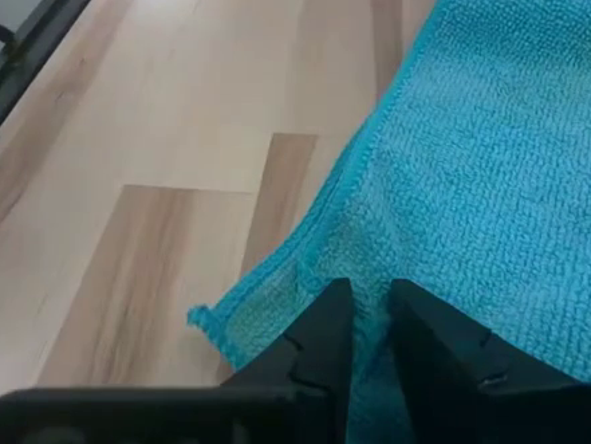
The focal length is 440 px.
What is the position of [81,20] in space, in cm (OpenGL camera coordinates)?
(-8.6, 8.1, -18.1)

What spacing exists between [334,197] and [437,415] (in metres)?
0.07

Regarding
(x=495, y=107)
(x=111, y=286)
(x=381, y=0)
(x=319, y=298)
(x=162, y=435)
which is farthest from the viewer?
(x=381, y=0)

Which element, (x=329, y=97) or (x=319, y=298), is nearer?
(x=319, y=298)

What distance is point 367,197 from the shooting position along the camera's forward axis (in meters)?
0.12

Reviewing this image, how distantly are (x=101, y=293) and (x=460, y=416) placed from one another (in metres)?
0.09

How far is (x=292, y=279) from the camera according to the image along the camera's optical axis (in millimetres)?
113

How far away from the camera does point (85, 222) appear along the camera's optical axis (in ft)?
0.42

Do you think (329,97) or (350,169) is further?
(329,97)

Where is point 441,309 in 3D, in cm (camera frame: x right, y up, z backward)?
(2.9, -1.7, -8.4)

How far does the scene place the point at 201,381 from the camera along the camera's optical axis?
0.334 feet

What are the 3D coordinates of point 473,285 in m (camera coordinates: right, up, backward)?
(0.046, -0.016, -0.109)

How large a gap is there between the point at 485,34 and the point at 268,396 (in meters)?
0.16

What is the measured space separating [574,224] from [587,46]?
7.3cm

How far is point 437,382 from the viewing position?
7.2 cm

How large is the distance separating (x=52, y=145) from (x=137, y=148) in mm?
28

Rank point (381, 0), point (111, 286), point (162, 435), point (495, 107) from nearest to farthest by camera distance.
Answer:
1. point (162, 435)
2. point (111, 286)
3. point (495, 107)
4. point (381, 0)

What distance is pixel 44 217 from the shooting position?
0.426ft

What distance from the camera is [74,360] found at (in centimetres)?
10.7

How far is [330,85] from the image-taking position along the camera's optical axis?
0.15m

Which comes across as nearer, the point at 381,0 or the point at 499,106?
the point at 499,106

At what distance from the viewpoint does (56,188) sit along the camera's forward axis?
135 millimetres
